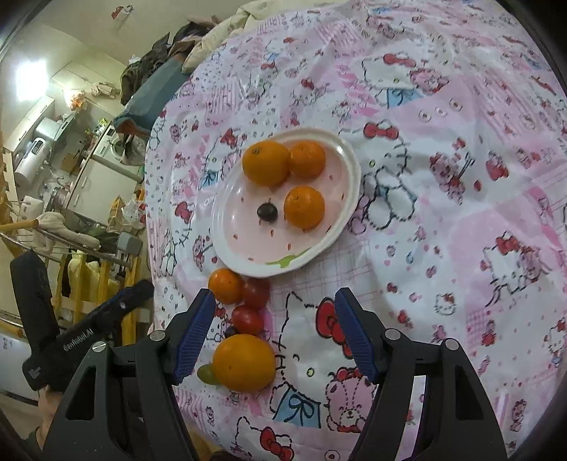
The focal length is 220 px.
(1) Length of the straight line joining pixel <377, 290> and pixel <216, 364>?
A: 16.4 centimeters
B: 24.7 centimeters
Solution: A
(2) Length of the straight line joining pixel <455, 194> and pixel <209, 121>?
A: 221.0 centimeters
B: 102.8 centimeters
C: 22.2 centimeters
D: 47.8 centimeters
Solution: D
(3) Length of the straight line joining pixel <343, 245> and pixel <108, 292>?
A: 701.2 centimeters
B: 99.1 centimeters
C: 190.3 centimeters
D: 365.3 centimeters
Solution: C
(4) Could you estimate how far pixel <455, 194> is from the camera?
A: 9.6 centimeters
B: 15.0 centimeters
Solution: B
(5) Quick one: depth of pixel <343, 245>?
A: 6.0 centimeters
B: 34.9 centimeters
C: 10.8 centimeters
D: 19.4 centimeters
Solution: D
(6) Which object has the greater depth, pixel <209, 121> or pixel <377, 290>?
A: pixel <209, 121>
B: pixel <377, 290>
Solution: A
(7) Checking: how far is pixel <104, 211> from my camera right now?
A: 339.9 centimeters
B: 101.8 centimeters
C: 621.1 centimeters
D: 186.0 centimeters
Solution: D
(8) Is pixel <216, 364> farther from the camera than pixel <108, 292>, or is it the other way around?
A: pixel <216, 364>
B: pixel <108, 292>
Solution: B
